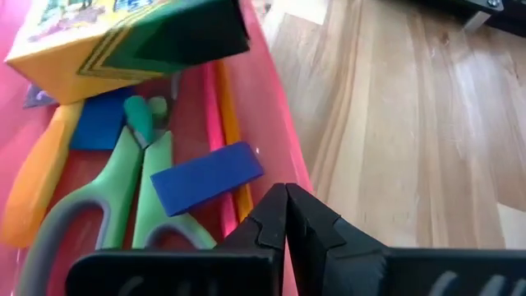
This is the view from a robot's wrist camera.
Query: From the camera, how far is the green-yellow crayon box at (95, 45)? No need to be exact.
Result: Measured from the camera, the green-yellow crayon box at (95, 45) is 11cm away.
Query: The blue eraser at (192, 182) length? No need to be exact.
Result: The actual length of the blue eraser at (192, 182) is close to 5cm.
